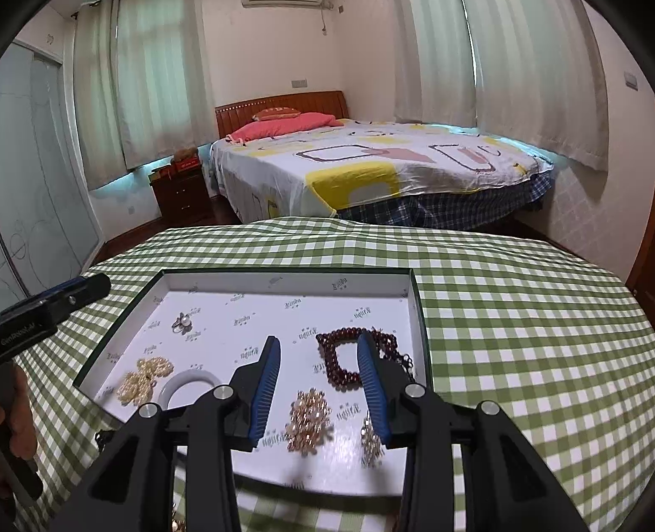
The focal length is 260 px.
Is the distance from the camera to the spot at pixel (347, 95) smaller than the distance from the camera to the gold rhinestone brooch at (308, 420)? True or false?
false
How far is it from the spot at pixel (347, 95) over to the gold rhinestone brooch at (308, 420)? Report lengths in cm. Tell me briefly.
I get 299.5 centimeters.
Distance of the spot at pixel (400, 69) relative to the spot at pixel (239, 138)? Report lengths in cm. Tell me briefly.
About 140.8 centimeters.
